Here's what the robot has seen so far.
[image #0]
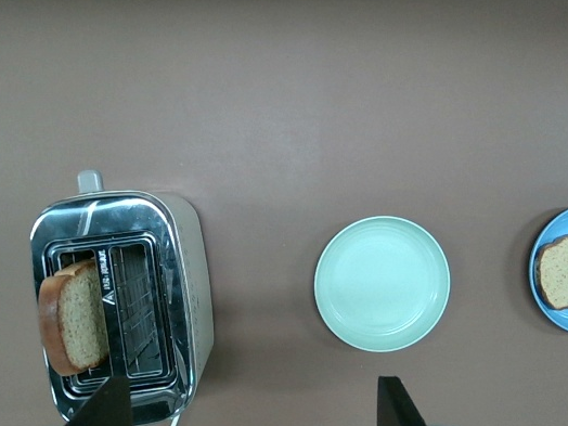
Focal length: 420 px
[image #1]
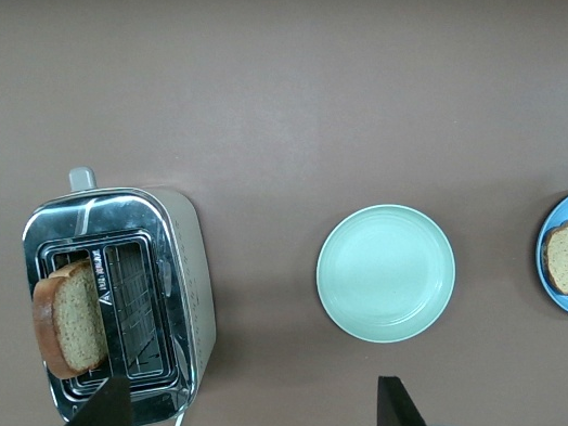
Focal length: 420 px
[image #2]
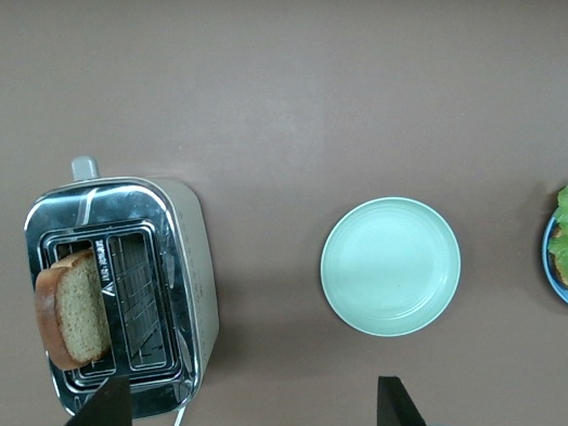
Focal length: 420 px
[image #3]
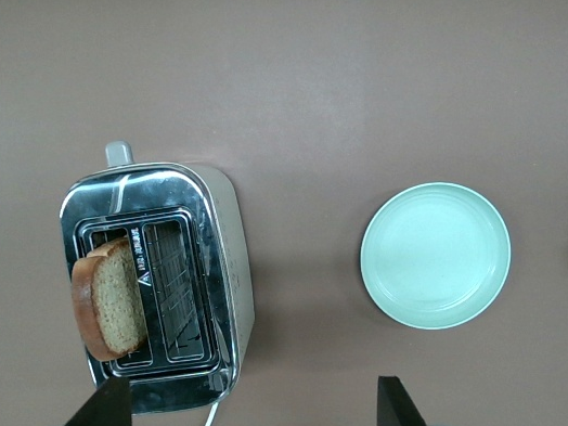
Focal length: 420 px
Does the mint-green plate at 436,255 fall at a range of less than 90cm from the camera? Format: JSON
{"estimate": true}
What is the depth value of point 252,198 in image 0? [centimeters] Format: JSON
{"estimate_cm": 61.3}
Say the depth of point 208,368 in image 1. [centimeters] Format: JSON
{"estimate_cm": 60.9}
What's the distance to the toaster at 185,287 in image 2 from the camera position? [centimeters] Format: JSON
{"estimate_cm": 41.7}
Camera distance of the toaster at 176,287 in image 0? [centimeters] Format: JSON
{"estimate_cm": 43.0}
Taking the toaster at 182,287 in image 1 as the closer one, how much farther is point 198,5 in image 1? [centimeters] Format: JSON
{"estimate_cm": 16.0}
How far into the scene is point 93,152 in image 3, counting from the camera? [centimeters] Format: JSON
{"estimate_cm": 57.1}
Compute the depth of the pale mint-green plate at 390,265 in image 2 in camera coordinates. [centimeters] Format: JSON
{"estimate_cm": 60.2}
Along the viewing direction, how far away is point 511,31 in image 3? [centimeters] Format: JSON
{"estimate_cm": 54.5}
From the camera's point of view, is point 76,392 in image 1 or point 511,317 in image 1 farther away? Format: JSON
{"estimate": "point 511,317 in image 1"}
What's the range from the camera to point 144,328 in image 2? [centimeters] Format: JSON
{"estimate_cm": 44.4}
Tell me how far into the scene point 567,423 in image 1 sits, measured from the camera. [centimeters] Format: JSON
{"estimate_cm": 63.5}
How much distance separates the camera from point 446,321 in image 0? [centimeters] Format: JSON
{"estimate_cm": 63.0}
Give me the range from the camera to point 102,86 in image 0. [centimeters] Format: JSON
{"estimate_cm": 60.0}
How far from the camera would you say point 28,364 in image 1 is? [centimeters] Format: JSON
{"estimate_cm": 59.7}
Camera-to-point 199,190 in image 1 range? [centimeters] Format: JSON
{"estimate_cm": 59.6}
